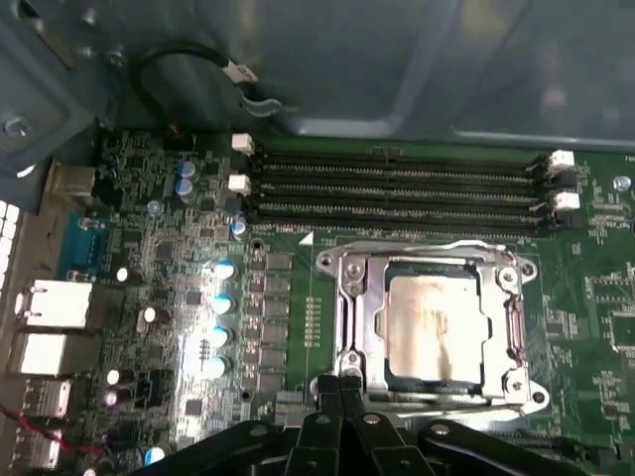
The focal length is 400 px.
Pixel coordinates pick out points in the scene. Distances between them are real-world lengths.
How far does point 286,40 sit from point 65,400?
0.159m

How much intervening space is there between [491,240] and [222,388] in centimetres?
13.9

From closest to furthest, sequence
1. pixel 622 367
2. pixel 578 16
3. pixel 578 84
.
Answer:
pixel 578 16 → pixel 578 84 → pixel 622 367

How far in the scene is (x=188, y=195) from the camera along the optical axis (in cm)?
18.3

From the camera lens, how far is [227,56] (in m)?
0.150

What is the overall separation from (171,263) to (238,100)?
7.9 centimetres

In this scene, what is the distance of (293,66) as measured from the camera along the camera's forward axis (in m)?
0.156

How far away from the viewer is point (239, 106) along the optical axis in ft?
0.580

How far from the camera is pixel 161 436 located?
162 mm

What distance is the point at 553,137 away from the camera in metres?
0.190

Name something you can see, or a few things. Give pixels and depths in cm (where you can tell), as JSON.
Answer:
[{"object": "cpu cover", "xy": [363, 307], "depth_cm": 17.2}, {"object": "thin wire lever", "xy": [438, 245]}]

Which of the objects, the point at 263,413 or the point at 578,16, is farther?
the point at 263,413

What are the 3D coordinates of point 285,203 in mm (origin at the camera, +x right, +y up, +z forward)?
(-14, 18, 186)

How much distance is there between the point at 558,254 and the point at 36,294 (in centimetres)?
22.3

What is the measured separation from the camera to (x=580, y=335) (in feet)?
0.578

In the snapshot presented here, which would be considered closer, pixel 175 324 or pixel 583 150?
pixel 175 324

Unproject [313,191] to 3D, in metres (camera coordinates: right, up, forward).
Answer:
(-0.001, 0.024, 0.187)

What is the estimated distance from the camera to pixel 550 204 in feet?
0.583
